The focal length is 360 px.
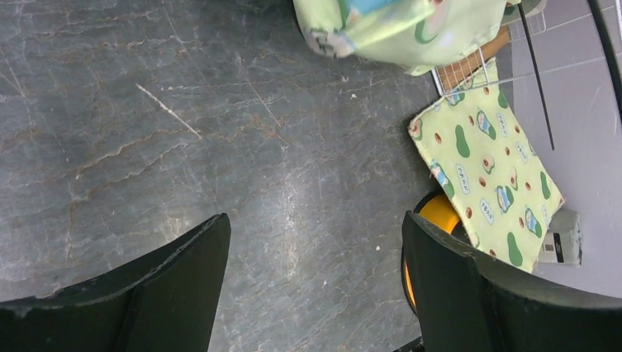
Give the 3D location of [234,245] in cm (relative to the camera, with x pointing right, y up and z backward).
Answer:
(-7.5, -6.8, -35.0)

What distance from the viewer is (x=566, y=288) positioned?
7.5cm

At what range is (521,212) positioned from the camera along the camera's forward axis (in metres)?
0.62

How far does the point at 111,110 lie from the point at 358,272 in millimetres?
328

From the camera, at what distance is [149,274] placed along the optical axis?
0.280 feet

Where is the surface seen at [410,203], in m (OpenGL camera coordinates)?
(0.149, -0.041, -0.527)

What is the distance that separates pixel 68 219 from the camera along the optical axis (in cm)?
26.8

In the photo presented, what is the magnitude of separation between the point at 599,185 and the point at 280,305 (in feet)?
2.27

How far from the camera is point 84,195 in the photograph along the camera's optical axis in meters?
0.28

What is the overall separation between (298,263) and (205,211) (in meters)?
0.12

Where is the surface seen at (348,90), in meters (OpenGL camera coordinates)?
(0.048, 0.109, -0.452)

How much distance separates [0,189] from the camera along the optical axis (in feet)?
0.80

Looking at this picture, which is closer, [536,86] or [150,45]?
[150,45]

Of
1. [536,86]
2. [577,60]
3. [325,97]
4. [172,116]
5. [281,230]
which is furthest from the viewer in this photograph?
[536,86]

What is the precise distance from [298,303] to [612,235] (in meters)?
0.67

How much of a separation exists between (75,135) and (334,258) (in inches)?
11.49

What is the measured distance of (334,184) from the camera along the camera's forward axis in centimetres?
43.4

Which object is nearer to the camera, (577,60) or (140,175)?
(140,175)

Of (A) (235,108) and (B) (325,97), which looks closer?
(A) (235,108)

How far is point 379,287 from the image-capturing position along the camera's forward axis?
481 mm

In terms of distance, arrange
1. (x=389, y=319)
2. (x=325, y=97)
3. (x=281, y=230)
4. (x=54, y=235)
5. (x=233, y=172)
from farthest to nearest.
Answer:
1. (x=389, y=319)
2. (x=325, y=97)
3. (x=281, y=230)
4. (x=233, y=172)
5. (x=54, y=235)

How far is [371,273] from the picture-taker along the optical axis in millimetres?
471

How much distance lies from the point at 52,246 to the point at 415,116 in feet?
1.53
